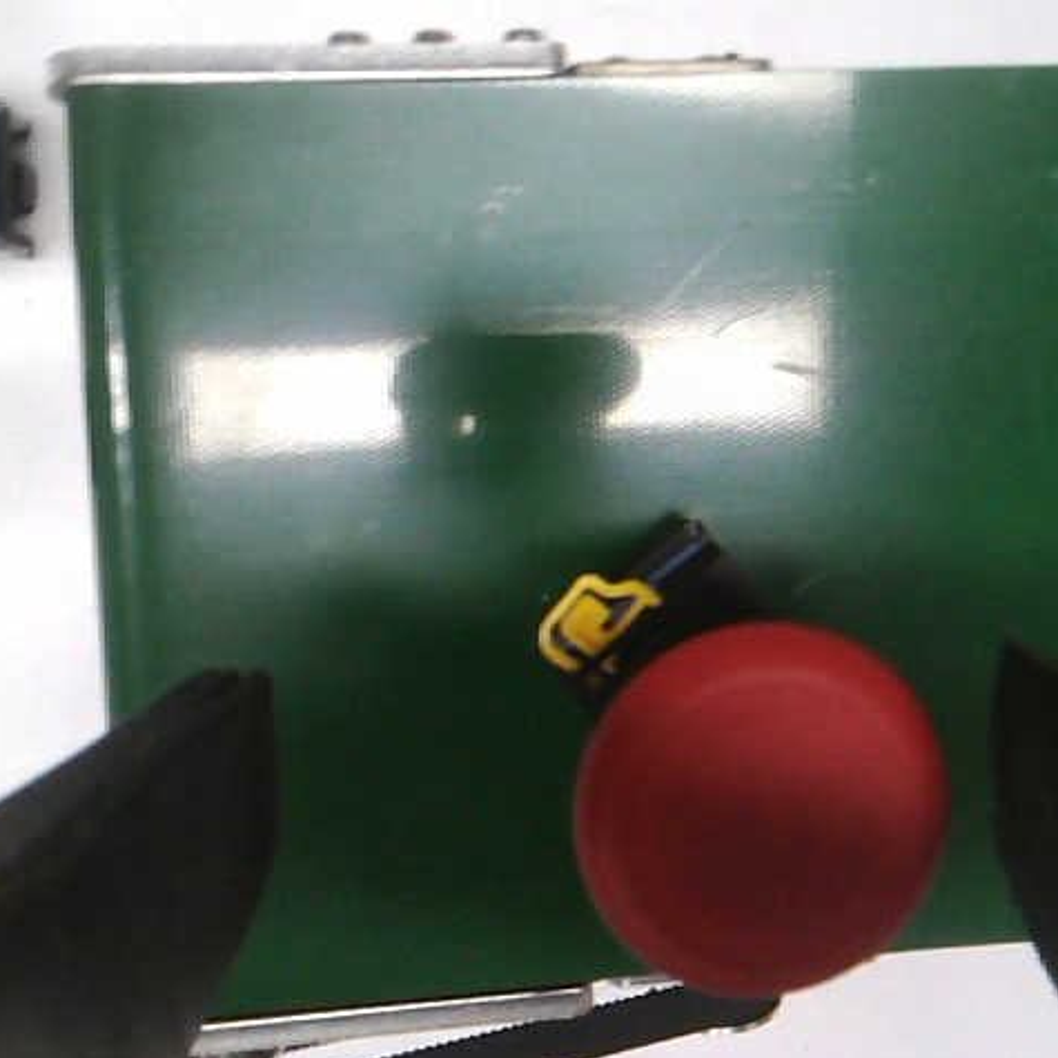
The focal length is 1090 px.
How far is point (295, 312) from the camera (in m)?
0.174
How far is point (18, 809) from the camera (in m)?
0.073
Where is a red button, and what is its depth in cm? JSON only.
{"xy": [760, 791], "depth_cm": 12.9}
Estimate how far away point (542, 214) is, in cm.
17.5
